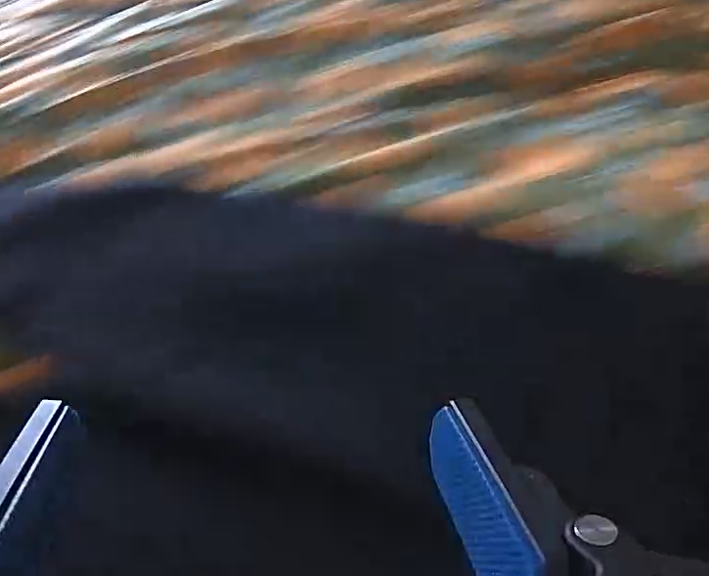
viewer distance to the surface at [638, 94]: 347 mm
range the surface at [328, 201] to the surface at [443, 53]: 174 mm
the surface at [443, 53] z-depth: 413 mm
